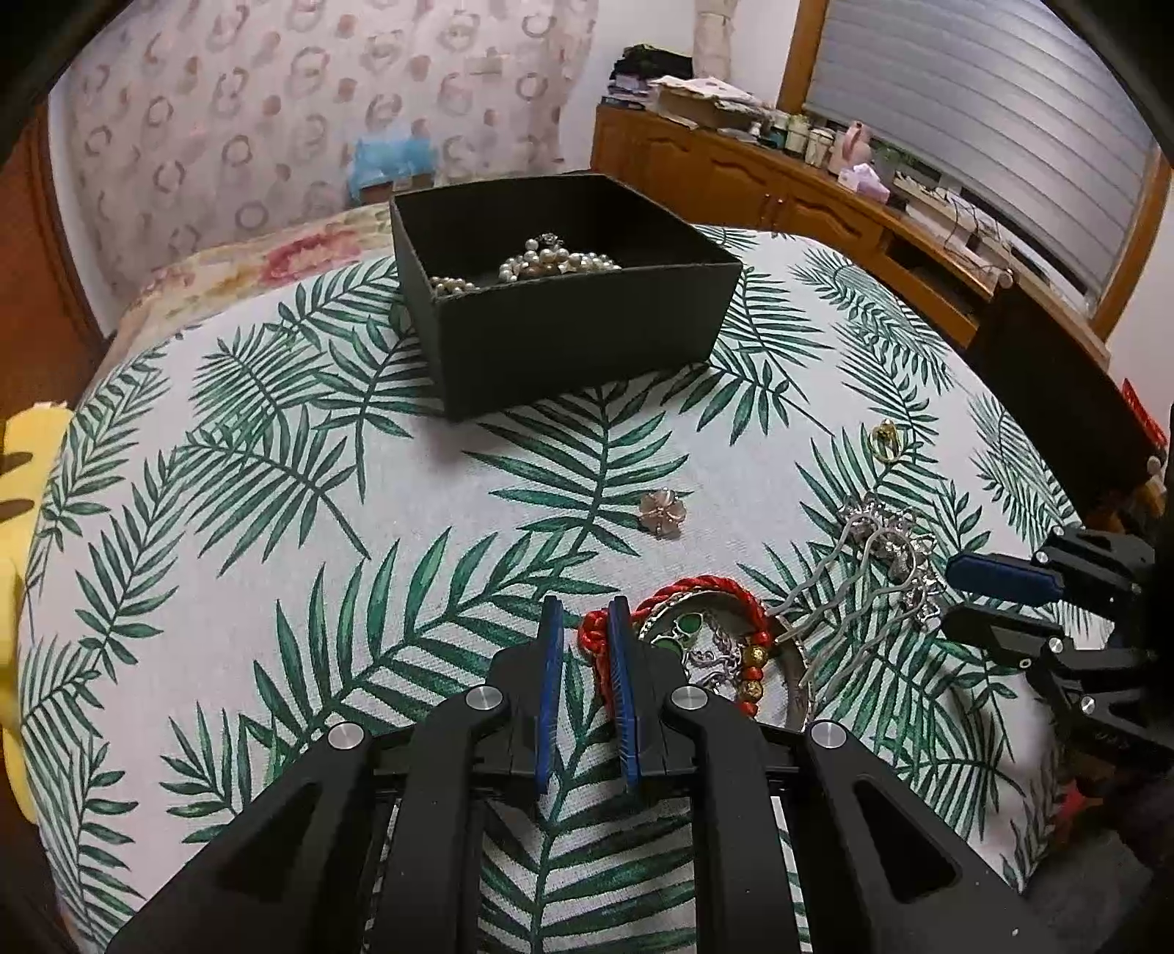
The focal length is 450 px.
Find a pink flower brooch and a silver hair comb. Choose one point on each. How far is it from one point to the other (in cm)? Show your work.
Pink flower brooch: at (662, 512), depth ~ 15.4 cm
Silver hair comb: at (874, 558), depth ~ 15.7 cm
Gap in the image plane ~ 9.4 cm
Depth gap = 15.7 - 15.4 = 0.3 cm
Distance = sqrt(gap in the image plane**2 + depth gap**2) = sqrt(9.4**2 + 0.3**2) = 9.4 cm
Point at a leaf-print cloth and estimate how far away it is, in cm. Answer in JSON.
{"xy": [294, 514], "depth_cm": 13.8}
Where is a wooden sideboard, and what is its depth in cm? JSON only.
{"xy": [808, 199], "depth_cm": 103.9}
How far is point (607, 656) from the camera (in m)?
0.119
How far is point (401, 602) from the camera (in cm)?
12.7
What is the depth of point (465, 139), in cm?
145.0
